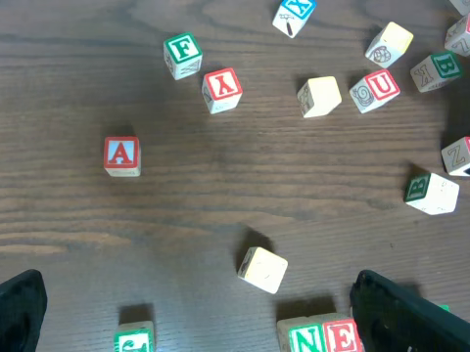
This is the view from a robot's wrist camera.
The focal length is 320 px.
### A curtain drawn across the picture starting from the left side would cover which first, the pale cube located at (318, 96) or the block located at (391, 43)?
the pale cube

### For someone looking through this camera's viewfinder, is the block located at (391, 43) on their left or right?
right

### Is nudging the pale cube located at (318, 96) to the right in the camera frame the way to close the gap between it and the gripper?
no

